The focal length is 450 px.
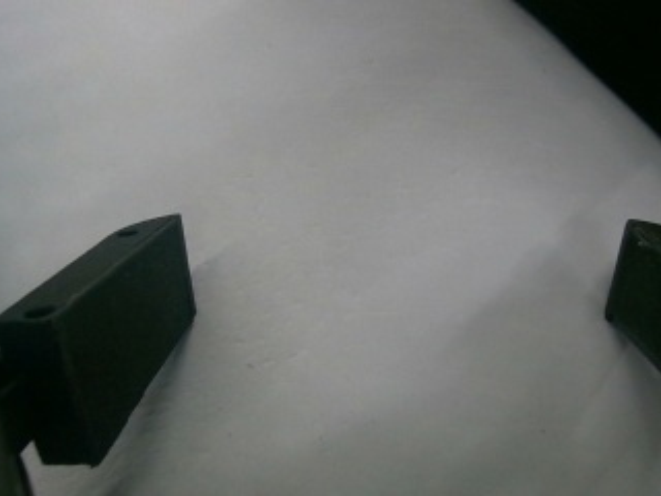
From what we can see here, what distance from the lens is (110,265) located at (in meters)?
0.070

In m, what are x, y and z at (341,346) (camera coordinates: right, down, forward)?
(0.003, 0.021, 0.094)

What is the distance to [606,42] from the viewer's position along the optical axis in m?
0.126

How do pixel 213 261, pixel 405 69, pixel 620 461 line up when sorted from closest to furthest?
1. pixel 620 461
2. pixel 213 261
3. pixel 405 69

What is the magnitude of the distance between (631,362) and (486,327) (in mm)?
31

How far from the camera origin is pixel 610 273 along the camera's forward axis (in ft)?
0.319

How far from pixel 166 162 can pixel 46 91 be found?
4.3 cm

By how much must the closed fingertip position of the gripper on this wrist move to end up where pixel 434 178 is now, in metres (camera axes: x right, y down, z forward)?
(0.011, -0.013, 0.003)

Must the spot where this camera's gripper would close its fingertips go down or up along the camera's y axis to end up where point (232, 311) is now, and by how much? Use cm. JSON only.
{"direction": "down", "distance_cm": 1.8}

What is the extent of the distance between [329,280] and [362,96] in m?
0.054

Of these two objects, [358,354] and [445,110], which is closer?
[358,354]

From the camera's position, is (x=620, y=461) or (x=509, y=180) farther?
(x=509, y=180)

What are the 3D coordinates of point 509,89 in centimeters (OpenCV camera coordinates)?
(5.0, -4.4, 12.1)

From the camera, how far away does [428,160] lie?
113mm

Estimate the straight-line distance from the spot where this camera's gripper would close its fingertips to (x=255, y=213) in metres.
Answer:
0.033

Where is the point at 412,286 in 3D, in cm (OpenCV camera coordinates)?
(1.8, 0.9, 9.9)

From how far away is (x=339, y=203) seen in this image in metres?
0.109

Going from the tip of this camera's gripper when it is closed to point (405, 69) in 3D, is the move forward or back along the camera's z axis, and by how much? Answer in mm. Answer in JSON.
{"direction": "forward", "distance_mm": 19}

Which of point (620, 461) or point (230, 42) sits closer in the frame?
point (620, 461)

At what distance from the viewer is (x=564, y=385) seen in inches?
3.46

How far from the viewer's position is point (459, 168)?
0.111 meters

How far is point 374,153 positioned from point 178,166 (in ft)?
0.162

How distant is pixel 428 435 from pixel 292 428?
0.027 meters

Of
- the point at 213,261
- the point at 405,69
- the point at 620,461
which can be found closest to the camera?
the point at 620,461

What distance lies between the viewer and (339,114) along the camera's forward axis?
120 millimetres

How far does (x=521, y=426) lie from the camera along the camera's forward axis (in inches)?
3.36
